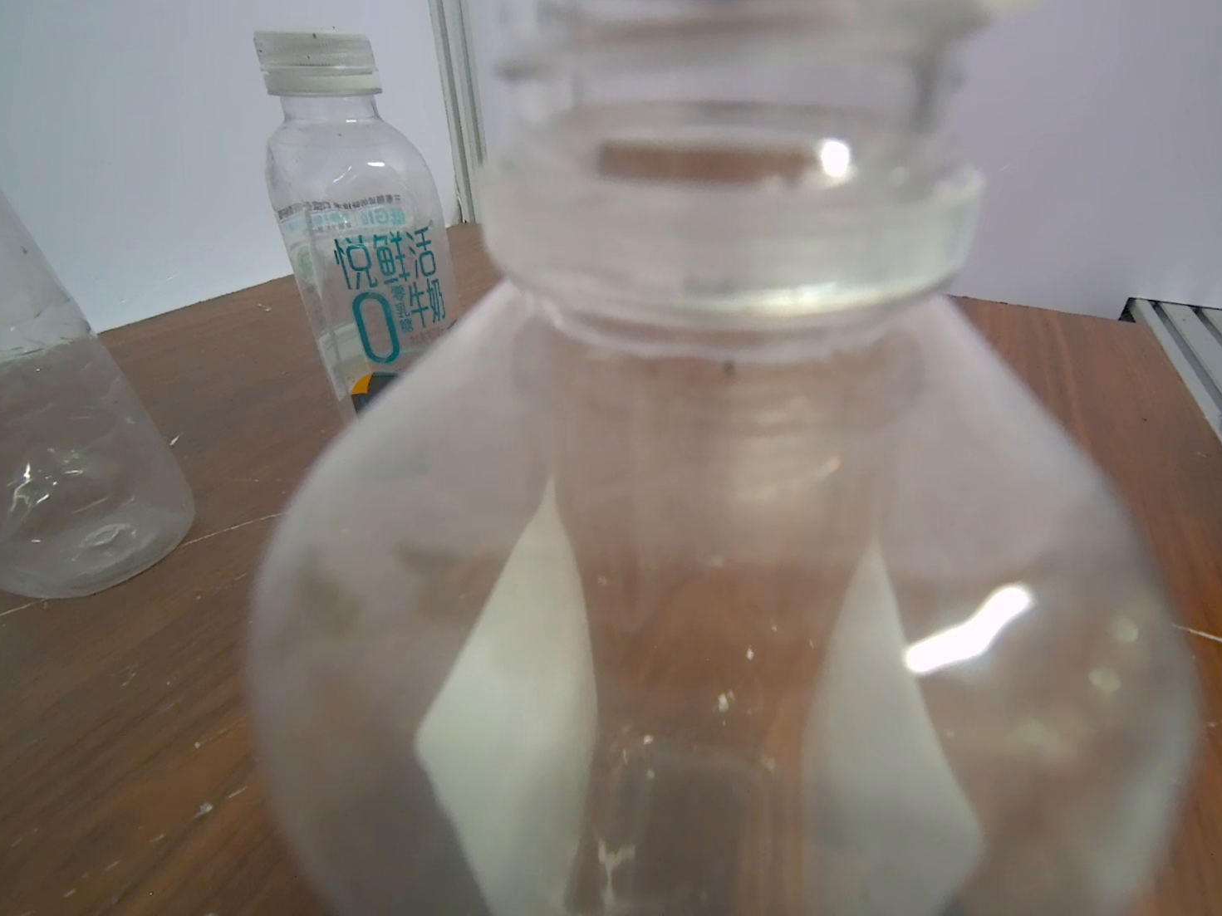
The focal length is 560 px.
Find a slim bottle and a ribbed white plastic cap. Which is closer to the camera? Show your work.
Slim bottle: pixel (355, 201), depth ≈ 22.1 cm
Ribbed white plastic cap: pixel (311, 62), depth ≈ 20.0 cm
Depths: 20.0 < 22.1
Closer to the camera: ribbed white plastic cap
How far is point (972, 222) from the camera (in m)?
0.49
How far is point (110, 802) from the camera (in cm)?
15.2
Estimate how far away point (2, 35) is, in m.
0.34
